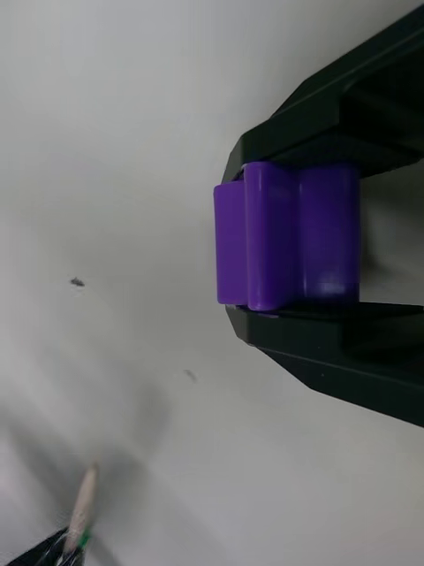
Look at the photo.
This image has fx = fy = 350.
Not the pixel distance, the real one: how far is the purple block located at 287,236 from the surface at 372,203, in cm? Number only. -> 2.7
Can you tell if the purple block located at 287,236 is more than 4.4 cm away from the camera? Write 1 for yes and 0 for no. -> 1
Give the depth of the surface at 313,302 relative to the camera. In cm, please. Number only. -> 7.3
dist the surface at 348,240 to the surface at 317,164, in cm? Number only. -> 1.6
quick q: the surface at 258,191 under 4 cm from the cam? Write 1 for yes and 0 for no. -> 0
